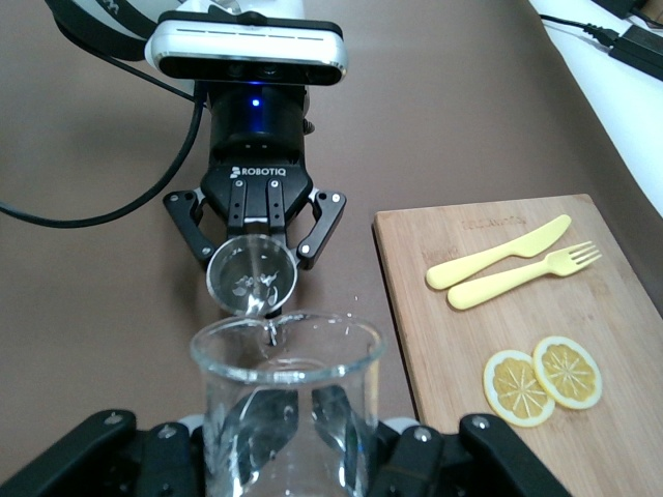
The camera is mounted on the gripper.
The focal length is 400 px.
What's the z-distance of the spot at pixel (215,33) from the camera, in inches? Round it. 9 inches.
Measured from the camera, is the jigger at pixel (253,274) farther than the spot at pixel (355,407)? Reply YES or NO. YES.
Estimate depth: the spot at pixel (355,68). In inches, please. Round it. 21 inches.
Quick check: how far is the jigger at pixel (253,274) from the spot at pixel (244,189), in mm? 59 millimeters.
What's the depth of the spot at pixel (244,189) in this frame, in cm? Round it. 25 centimeters.
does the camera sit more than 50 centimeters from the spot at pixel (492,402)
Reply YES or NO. NO.
